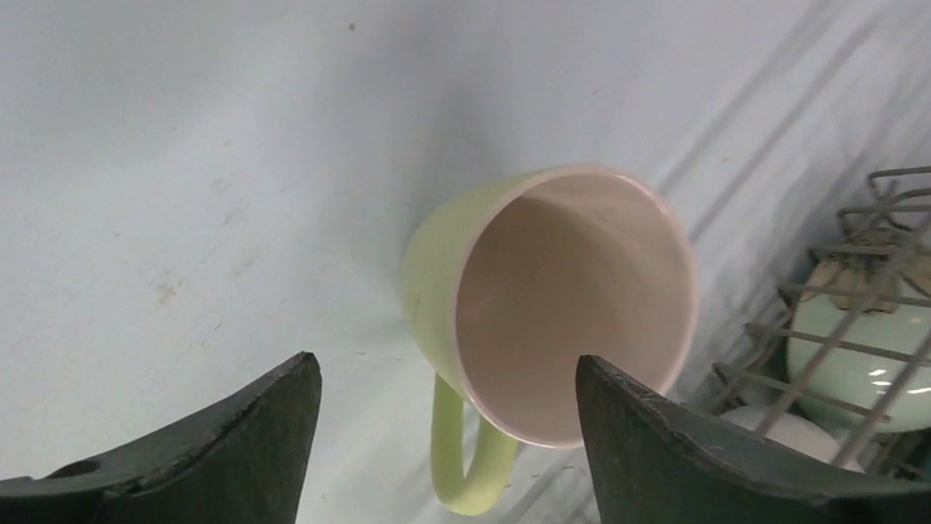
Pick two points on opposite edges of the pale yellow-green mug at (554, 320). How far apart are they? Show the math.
Physical size ≈ 7.9 cm
Edges: (530, 173), (575, 446)
Size in pixels = sqrt((575 - 530)^2 + (446 - 173)^2) = 277 px
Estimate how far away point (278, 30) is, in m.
0.209
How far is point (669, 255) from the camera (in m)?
0.167
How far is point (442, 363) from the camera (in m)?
0.159
